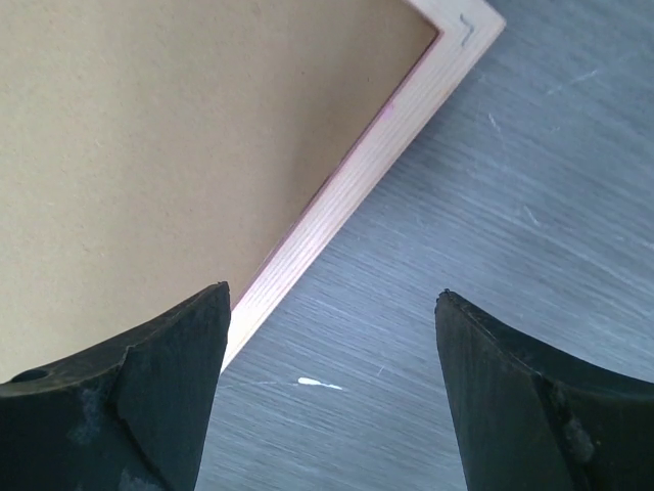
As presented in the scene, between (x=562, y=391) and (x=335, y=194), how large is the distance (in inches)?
5.62

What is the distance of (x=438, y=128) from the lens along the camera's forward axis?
0.188 m

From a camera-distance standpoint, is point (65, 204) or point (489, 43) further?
point (65, 204)

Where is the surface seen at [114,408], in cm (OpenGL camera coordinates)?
(-3.6, -2.8, -7.5)

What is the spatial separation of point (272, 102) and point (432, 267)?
0.352 ft

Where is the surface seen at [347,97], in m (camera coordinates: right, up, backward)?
(0.009, 0.062, -0.185)

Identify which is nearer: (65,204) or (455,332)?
(455,332)

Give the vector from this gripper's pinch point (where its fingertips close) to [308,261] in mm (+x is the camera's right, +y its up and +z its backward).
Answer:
(-10, 10, -63)

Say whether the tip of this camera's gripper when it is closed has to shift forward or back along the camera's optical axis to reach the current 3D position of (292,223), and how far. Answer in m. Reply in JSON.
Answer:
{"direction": "forward", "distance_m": 0.060}

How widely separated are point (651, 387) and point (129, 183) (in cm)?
21.0

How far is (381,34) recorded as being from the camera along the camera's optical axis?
173 mm

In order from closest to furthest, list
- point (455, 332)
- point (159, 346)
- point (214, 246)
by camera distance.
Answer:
point (159, 346) < point (455, 332) < point (214, 246)

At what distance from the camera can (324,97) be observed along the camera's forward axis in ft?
0.610

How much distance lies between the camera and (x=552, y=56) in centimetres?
17.2

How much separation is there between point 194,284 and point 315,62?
0.122 meters

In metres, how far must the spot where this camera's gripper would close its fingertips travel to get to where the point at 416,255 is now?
0.079

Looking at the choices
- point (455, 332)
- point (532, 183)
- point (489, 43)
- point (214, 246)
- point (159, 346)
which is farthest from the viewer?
point (214, 246)

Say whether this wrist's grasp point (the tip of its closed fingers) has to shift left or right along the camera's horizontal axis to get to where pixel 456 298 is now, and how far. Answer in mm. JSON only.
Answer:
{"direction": "right", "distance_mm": 38}

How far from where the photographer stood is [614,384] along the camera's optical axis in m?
0.069

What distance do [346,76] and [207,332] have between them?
11.7 cm

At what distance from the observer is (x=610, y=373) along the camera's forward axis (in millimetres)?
77

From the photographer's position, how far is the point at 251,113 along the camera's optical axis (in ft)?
0.631

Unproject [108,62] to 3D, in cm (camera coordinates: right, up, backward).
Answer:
(-9.3, 7.7, -18.9)

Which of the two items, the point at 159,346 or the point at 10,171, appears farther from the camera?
the point at 10,171

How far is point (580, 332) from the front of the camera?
0.224m

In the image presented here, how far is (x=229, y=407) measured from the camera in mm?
270

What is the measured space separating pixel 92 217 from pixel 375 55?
0.155m
